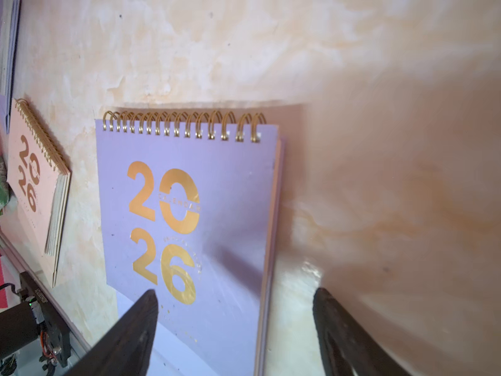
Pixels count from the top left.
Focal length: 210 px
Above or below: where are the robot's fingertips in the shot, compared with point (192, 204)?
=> The robot's fingertips appear below point (192, 204) in the shot.
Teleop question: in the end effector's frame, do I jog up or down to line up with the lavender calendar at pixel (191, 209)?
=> It's up.
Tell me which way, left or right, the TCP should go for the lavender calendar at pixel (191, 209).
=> Left.
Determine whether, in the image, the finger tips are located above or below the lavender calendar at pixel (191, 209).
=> The finger tips appear below the lavender calendar at pixel (191, 209) in the image.
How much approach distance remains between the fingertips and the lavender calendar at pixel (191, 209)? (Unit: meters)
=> That'd be 0.038 meters.
